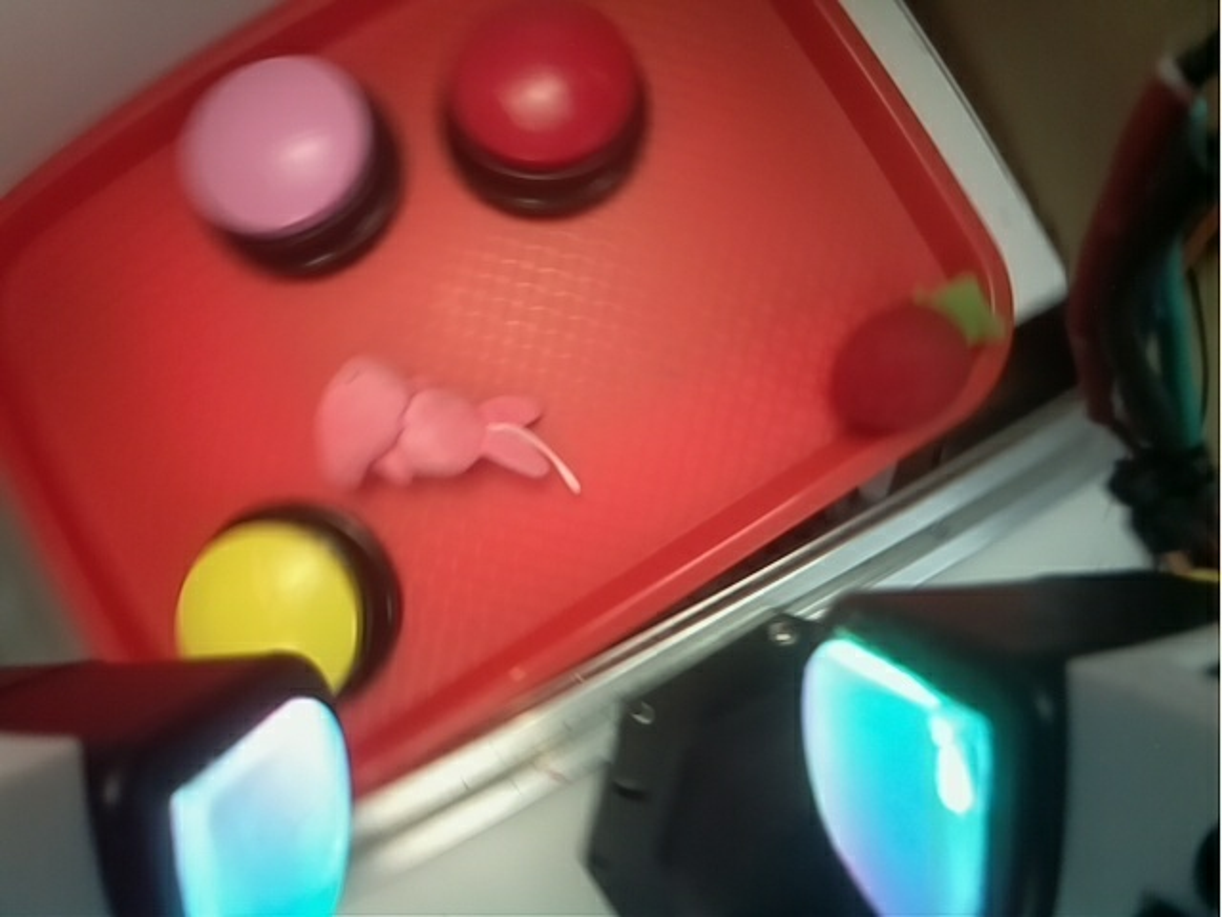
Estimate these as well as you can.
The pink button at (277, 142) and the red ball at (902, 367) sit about 25.0 cm from each other.
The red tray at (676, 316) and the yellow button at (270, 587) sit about 18.9 cm from each other.
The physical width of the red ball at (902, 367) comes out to 5.5 cm.
